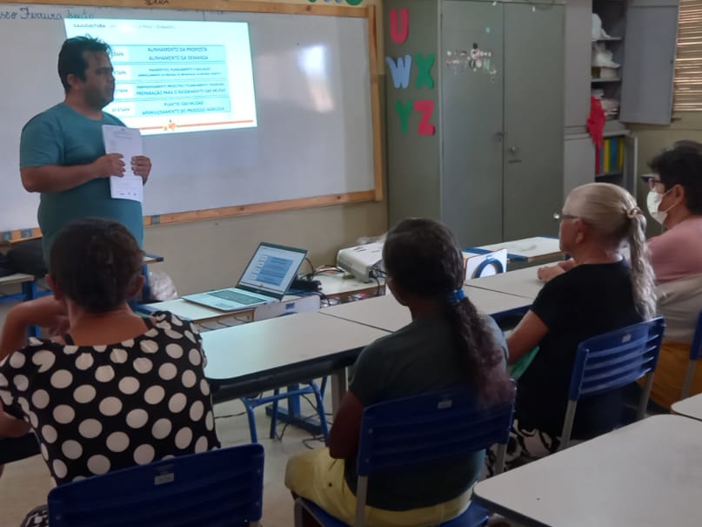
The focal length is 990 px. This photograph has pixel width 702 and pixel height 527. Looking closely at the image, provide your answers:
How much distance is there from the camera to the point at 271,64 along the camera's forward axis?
18.2 feet

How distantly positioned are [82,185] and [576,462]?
2231mm

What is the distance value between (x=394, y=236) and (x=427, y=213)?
3.91m

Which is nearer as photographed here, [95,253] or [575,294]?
[95,253]

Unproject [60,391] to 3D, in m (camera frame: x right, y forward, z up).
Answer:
(-0.49, 1.74, -0.22)

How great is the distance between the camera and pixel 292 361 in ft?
8.37

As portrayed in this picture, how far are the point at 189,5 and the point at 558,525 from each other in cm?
422

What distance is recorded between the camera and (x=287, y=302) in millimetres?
3891

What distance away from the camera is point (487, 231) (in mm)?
6261

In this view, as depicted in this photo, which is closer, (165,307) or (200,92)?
(165,307)

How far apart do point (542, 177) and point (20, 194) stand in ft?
10.8

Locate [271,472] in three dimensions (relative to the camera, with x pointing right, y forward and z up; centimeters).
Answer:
(-29, 366, -77)

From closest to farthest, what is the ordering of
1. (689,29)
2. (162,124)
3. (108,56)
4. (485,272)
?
(108,56) → (485,272) → (162,124) → (689,29)

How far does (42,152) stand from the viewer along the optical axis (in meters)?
3.38

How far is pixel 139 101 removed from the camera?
501 cm

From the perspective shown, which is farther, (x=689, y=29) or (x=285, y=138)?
(x=689, y=29)

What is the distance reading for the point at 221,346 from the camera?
277 centimetres

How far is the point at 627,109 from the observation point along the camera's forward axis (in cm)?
724

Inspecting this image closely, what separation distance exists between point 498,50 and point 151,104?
2.23 m

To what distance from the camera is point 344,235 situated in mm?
6125

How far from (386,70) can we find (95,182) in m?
2.99

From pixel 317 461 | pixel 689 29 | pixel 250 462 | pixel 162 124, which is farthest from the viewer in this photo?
pixel 689 29

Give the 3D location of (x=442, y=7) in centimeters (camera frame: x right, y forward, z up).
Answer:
(53, 569, 147)
